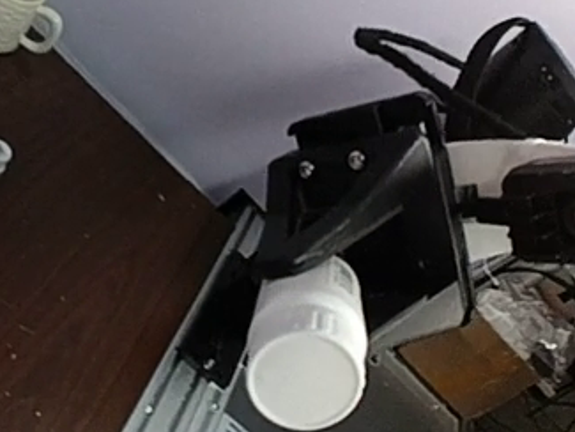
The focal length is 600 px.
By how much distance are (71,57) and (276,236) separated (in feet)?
2.32

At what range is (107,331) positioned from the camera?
564mm

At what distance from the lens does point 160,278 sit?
661 mm

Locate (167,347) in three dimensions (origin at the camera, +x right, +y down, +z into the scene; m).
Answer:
(-0.126, 0.141, 0.614)

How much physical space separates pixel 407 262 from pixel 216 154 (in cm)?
64.1

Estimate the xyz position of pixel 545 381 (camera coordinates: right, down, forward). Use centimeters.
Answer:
(44.8, 28.5, 94.2)

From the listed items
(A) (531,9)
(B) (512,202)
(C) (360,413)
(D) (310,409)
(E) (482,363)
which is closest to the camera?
(D) (310,409)

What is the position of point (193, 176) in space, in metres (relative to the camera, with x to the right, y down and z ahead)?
(-0.138, -0.059, 0.868)

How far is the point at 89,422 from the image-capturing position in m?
0.49

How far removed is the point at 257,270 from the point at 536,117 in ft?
0.56

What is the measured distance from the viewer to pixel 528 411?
3328 mm

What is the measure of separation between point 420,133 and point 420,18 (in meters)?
0.54

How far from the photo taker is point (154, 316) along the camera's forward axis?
626 millimetres

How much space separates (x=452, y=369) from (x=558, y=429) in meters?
3.28

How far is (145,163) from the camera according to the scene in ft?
2.48

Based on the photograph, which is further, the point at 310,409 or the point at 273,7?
the point at 273,7

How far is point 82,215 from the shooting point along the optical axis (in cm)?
62.3

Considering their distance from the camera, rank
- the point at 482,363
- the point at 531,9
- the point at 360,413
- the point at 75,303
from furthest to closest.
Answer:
the point at 482,363 > the point at 360,413 > the point at 531,9 > the point at 75,303

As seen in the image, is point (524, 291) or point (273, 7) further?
point (524, 291)

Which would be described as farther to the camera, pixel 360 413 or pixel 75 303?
pixel 360 413

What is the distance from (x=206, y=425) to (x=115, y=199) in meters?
0.28

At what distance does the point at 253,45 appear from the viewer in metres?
0.75

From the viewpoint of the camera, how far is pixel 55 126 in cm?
66.4
